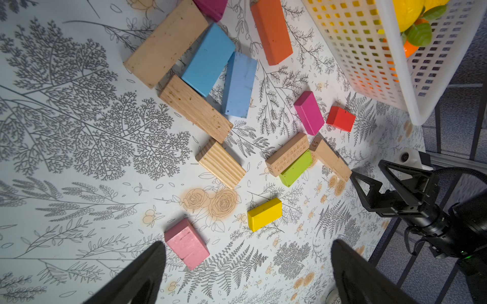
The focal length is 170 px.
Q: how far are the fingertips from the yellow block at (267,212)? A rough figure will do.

Roughly 18 cm.

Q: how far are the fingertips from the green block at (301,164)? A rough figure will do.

Roughly 20 cm.

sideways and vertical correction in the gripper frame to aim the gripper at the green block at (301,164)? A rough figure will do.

Right: 9 cm, down: 5 cm.

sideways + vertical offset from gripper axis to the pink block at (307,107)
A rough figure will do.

Right: 9 cm, up: 3 cm.

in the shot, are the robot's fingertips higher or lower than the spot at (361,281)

Higher.

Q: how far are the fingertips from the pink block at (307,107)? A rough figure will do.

Roughly 20 cm.

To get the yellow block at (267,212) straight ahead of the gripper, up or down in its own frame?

Down.

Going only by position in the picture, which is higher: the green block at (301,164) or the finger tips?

The green block at (301,164).

